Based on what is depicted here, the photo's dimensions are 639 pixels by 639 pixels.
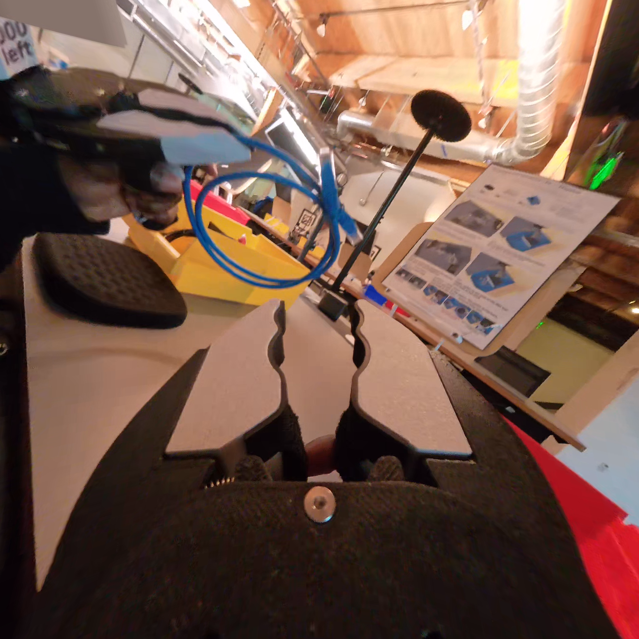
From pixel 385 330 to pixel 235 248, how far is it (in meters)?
0.345

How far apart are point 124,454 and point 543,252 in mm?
754

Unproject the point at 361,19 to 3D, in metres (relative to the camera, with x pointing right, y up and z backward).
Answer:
(0.523, 3.763, -3.359)

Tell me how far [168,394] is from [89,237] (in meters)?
0.378

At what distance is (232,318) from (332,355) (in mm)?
209

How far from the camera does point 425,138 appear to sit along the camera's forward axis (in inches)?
65.82

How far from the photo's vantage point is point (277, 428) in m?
0.071

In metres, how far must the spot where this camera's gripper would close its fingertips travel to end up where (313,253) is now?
2.947

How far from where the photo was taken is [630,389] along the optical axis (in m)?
3.276

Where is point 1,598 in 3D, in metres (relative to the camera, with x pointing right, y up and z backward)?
(-0.123, -0.108, -0.104)

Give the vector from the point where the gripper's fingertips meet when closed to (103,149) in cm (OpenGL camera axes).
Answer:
(-13.5, 9.8, -2.3)

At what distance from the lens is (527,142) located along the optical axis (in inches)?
97.76

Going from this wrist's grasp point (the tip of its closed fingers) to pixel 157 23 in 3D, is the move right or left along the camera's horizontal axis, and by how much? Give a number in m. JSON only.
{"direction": "left", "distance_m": 2.693}

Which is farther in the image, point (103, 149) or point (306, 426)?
point (306, 426)

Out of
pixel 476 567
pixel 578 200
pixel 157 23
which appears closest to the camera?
pixel 476 567

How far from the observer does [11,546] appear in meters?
0.115

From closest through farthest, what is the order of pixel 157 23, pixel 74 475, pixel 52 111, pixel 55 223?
1. pixel 74 475
2. pixel 52 111
3. pixel 55 223
4. pixel 157 23

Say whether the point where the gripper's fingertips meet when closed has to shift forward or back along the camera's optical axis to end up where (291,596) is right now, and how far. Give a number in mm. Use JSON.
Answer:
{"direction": "back", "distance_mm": 105}

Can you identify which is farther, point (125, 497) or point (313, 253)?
point (313, 253)

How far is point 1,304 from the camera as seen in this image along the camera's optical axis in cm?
21.2

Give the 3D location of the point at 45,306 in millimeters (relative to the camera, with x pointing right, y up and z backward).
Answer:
(-234, 11, -229)

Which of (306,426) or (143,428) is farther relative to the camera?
(306,426)

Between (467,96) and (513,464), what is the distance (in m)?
4.068

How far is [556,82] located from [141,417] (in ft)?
10.246

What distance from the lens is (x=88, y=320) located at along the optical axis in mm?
242

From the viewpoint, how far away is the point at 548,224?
0.591 meters

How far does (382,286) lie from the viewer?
2.307 feet
